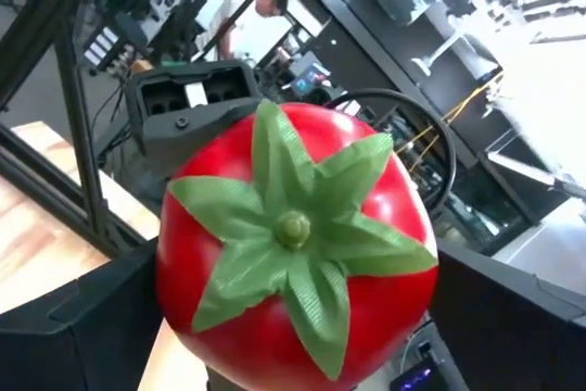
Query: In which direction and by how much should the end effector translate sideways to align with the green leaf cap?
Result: 0.2 inches to the left
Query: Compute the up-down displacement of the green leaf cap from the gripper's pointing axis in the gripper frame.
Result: 0.9 inches up
